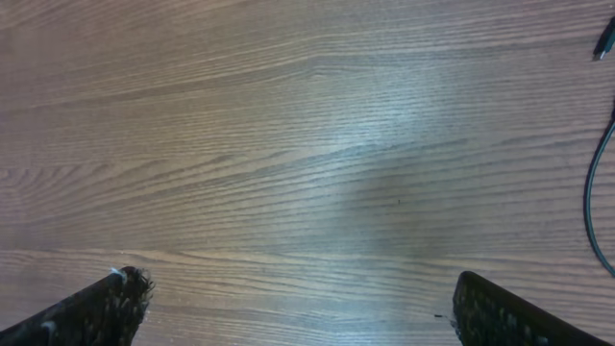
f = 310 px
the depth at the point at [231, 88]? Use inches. Around 14.7 inches.
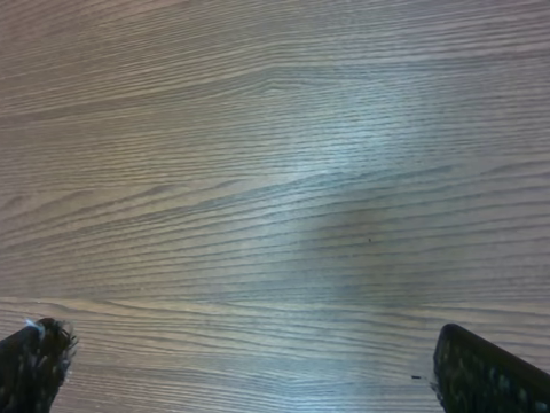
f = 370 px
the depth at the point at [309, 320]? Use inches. Around 13.8 inches.
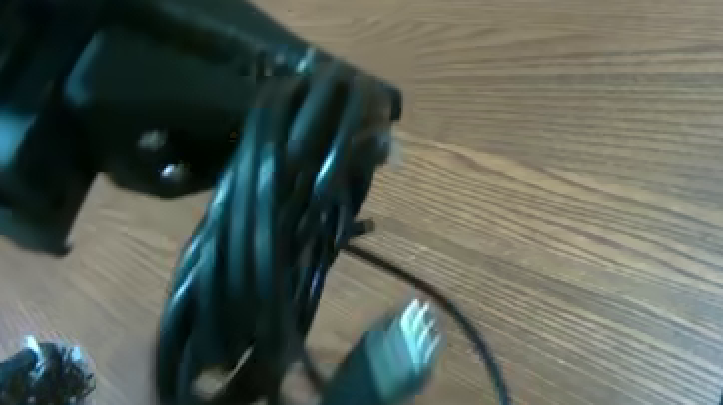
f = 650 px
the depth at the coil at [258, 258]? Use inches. Around 5.0 inches.
